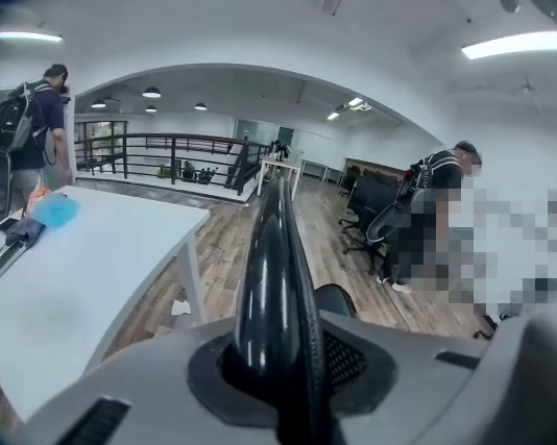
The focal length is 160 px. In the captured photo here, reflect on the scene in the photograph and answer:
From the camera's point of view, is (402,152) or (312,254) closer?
(312,254)

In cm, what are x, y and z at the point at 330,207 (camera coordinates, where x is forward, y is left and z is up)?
(370.4, -125.0, 36.4)

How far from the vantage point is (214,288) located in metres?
1.125

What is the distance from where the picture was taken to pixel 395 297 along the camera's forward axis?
4.393 feet

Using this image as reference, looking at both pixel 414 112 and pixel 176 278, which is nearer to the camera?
pixel 176 278

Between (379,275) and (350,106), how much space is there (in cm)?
502.6

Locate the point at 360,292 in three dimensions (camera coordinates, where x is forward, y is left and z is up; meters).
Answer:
(1.353, -0.806, -0.686)

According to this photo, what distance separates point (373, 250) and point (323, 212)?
4.936 feet

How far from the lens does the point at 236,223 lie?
2106mm

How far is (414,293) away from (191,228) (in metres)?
2.320

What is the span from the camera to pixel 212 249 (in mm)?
1533

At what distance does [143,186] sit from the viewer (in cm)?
266.5

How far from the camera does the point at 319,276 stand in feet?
4.833

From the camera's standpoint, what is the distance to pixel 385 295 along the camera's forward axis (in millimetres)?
1355

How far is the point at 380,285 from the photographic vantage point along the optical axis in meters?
1.495

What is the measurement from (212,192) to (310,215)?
6.218ft

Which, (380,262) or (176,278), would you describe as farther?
(380,262)

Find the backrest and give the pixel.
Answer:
[381, 223]
